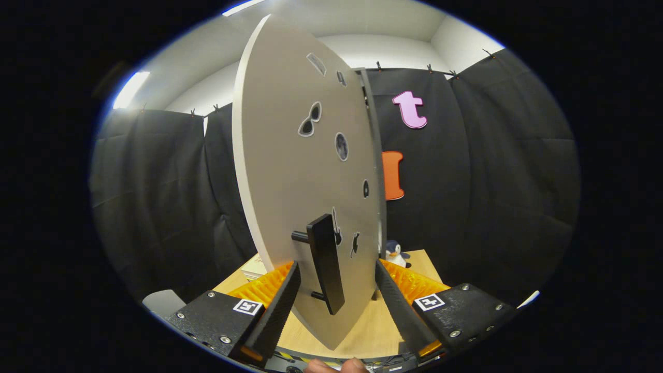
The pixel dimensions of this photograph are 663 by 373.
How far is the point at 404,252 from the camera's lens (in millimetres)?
828

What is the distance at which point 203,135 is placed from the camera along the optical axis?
2.744 ft

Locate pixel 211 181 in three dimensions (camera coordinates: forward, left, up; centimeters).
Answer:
(90.2, 82.9, 9.3)

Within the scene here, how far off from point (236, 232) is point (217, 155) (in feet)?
1.969

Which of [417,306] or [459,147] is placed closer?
[417,306]

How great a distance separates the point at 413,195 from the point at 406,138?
1.131 feet

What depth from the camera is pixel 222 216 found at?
94.8 centimetres

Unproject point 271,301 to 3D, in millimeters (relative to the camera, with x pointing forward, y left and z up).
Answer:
(80, 40, -78)

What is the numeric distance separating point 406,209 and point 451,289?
2.732 feet

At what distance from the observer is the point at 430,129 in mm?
739

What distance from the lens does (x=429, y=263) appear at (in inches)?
25.49

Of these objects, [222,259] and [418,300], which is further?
[222,259]

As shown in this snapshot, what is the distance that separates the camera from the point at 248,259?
1024 mm

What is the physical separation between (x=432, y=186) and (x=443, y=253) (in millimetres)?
497

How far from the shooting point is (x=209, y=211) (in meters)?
0.869

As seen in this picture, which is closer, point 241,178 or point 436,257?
point 241,178

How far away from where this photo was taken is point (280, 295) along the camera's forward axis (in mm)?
89

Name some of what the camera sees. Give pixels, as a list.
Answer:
- shoe cabinet door (290, 155)
- small penguin toy (394, 253)
- light wooden tabletop (373, 327)
